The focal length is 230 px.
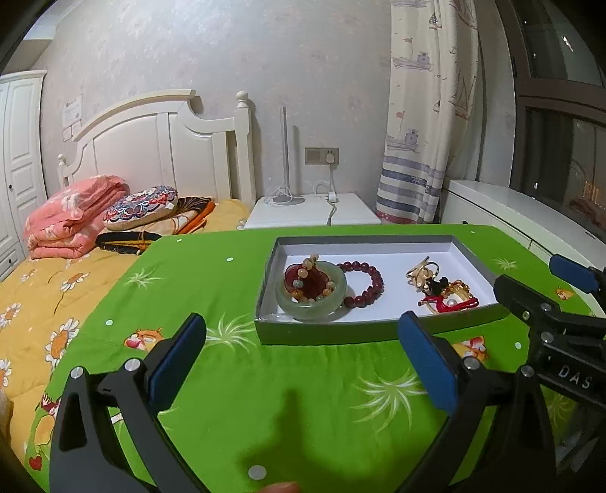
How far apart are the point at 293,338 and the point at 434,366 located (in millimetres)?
143

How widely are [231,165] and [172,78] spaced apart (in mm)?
646

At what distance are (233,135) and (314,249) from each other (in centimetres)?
94.9

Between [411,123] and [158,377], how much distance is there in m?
1.007

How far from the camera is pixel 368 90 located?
0.960 meters

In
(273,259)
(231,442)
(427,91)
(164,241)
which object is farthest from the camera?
(427,91)

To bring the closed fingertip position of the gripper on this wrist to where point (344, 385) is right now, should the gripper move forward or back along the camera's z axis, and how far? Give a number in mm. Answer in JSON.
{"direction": "forward", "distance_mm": 34}

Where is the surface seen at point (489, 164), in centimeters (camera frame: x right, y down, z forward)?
(73.6, -33.5, 65.5)

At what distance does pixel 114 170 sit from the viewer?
1023mm

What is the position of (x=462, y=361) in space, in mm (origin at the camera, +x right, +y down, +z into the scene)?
(60, 42, 65)

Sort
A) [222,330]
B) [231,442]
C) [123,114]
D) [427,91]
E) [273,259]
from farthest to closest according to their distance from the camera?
1. [123,114]
2. [427,91]
3. [273,259]
4. [222,330]
5. [231,442]

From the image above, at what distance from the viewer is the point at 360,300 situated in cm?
24.2

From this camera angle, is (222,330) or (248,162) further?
(248,162)

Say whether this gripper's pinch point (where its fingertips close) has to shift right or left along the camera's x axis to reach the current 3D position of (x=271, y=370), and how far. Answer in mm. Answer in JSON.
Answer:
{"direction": "left", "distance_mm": 26}

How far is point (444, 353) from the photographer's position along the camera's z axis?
0.072 meters

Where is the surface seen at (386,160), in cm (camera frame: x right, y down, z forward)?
(35.7, -37.4, 89.6)

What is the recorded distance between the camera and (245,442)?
12.0 cm

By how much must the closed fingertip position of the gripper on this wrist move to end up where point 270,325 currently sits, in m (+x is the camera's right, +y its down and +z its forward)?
(-0.027, 0.030, 0.061)

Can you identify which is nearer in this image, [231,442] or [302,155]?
[231,442]

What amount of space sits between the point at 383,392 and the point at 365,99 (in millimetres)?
1235

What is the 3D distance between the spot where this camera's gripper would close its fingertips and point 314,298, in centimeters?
10.8

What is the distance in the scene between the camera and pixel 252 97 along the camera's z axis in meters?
0.965

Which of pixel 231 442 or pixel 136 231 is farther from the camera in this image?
pixel 136 231

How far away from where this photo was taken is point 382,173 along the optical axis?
934 mm

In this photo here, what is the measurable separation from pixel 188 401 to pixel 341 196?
111.5cm

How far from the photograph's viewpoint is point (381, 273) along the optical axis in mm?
301

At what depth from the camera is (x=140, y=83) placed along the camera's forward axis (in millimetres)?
836
